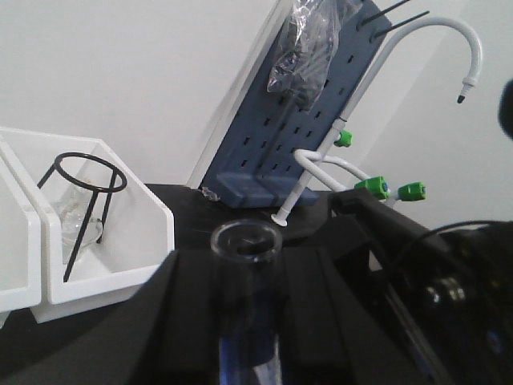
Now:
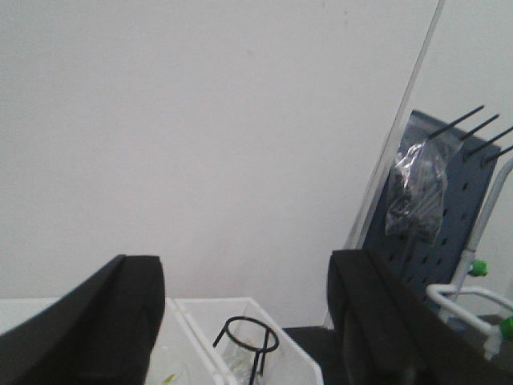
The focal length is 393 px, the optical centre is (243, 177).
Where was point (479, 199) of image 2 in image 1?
[359, 76]
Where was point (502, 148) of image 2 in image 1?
[393, 23]
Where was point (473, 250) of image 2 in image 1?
[344, 120]
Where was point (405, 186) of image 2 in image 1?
[298, 39]
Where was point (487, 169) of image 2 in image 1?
[374, 44]
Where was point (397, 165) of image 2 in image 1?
[294, 13]
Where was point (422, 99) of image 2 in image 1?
out of view
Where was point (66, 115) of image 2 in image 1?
out of view
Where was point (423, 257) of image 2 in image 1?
[297, 126]
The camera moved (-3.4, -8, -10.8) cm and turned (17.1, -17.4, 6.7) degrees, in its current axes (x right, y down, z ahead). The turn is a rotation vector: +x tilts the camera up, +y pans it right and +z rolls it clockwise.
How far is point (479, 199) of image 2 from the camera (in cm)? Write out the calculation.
In image 1: (359, 76)
Lens distortion: small
Without the rotation = (359, 76) rotated by (-17.1, 17.4, -6.7) degrees = (491, 169)
Shift in y = 169 - 199 = -30 px
Pixels from centre = 169 - 177 = -8 px
Depth = (focal length * move down - pixels from centre * move ahead) / shift = (393 * (-8) - (-8) * (-10.8)) / (-30) = (-3144 - 86.4) / (-30) = -3230.4 / (-30) = 107.7 cm
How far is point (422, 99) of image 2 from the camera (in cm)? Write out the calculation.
In image 1: out of view, so can't triangulate
Estimated depth ≈ 89.0 cm
